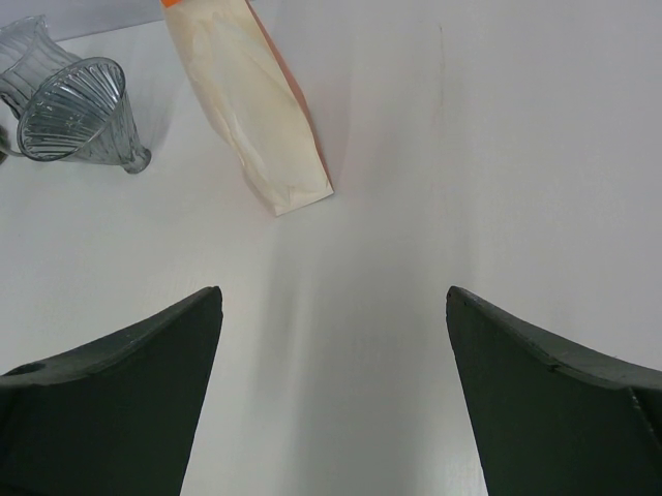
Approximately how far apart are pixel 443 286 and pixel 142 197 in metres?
0.297

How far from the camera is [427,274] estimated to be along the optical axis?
0.292 m

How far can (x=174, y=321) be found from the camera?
107 millimetres

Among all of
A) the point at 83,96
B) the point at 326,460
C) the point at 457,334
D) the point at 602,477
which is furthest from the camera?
the point at 83,96

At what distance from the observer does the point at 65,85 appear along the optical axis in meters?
0.370

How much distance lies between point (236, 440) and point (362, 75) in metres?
0.328

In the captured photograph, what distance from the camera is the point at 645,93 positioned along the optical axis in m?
0.301

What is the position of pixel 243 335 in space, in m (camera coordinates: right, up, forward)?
(-0.071, -0.065, 0.311)

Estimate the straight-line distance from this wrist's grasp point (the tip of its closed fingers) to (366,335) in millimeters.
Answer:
145

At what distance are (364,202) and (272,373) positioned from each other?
0.493 feet

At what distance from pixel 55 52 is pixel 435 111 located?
0.378 meters

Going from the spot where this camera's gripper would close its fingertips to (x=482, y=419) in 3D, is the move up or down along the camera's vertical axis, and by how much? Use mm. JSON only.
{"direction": "down", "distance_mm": 31}

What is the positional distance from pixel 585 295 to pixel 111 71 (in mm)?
418

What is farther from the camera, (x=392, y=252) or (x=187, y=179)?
(x=187, y=179)

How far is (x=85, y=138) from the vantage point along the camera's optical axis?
15.17 inches

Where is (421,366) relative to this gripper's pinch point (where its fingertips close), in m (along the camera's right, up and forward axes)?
(0.058, -0.060, 0.119)

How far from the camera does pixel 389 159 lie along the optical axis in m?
0.337

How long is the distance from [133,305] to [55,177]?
20.8 cm

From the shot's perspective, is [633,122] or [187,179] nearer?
[633,122]

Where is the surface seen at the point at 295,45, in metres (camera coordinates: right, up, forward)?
(-0.042, 0.214, 0.420)

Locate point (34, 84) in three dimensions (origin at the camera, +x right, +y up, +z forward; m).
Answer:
(-0.294, 0.163, 0.390)

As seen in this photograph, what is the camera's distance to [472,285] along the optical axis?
280mm

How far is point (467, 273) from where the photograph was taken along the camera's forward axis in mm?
284

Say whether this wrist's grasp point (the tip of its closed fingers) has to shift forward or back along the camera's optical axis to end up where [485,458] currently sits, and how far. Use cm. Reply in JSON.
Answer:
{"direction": "back", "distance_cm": 3.8}

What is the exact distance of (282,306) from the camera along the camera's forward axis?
312mm

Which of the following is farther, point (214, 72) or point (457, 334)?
point (214, 72)

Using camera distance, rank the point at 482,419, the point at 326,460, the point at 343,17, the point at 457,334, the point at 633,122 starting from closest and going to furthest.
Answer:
the point at 482,419 → the point at 457,334 → the point at 326,460 → the point at 633,122 → the point at 343,17
